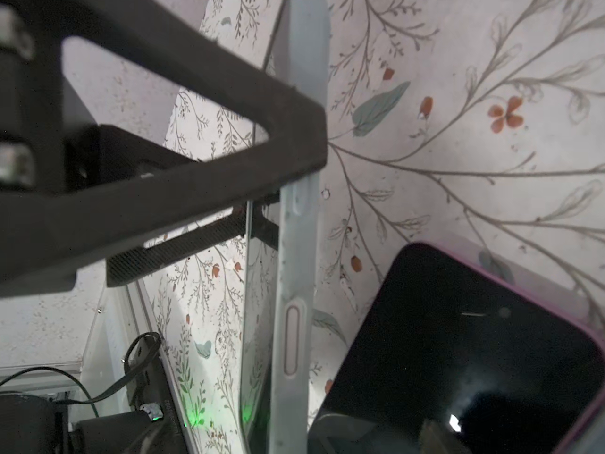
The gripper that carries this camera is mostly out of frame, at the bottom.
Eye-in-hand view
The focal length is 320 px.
**Find the gripper displacement, left-right and up-down in the camera view, that aligns it with the phone at (281, 229).**
0.4 centimeters left, 5.7 centimeters up

**what's the forward distance to the phone at (281, 229) from the fingertips along the gripper's pointing direction**
1.7 centimeters

